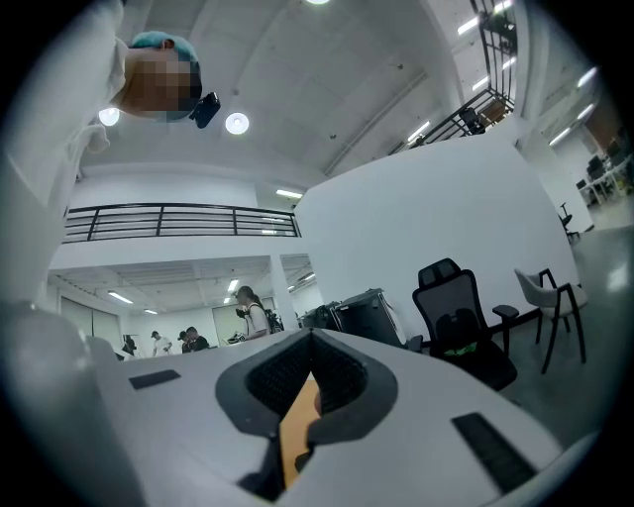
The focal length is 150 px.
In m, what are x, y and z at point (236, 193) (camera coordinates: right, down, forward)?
(-2.018, -1.505, 3.339)

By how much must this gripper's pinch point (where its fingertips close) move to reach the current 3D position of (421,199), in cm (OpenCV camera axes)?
(135.0, -74.9, 152.7)

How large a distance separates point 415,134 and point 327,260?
634.0cm

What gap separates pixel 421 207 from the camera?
1.643 meters

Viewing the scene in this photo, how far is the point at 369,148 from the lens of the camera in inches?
198.46

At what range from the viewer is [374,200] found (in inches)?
84.14

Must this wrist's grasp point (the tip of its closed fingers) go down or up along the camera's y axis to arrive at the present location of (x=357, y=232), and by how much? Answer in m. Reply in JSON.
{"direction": "up", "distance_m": 0.405}

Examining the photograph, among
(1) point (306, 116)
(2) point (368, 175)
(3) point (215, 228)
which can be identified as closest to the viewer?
(2) point (368, 175)

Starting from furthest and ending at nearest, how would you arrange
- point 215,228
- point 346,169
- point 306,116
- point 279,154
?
point 346,169 > point 279,154 > point 306,116 > point 215,228

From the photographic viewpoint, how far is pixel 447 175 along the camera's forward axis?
1361mm

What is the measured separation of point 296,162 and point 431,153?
4.660 m

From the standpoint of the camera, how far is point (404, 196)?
1796 mm

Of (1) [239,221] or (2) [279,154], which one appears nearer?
(1) [239,221]

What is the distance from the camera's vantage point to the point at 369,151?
5.173 m

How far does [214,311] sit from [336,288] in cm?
590.6

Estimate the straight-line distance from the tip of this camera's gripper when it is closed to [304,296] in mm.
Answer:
7017

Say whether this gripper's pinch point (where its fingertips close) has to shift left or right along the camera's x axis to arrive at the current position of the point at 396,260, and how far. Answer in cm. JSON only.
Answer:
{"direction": "right", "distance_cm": 110.4}

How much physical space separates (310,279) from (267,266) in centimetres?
269.8

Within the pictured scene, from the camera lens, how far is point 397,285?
1.892 metres

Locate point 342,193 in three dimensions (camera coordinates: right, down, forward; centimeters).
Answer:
(46.5, -110.2, 261.4)

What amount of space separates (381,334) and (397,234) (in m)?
1.296

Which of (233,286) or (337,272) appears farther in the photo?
(233,286)

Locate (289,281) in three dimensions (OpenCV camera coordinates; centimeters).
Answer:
(-111.2, 115.4, 600.7)

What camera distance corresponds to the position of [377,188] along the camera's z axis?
2089 mm

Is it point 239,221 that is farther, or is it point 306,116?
point 306,116

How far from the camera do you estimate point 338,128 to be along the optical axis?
13.679 feet

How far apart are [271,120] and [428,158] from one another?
13.946 ft
